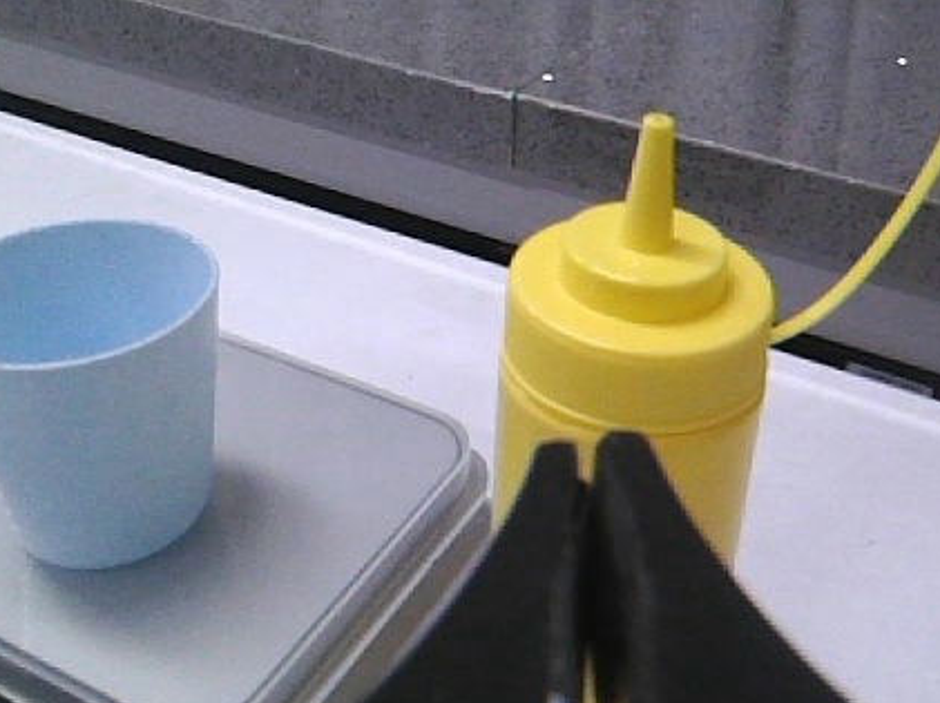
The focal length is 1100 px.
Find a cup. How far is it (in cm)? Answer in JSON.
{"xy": [77, 380], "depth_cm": 27.9}
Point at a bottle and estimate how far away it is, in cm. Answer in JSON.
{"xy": [635, 351], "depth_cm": 22.6}
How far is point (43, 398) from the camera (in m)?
0.280
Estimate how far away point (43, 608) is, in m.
0.317
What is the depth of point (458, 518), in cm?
37.9
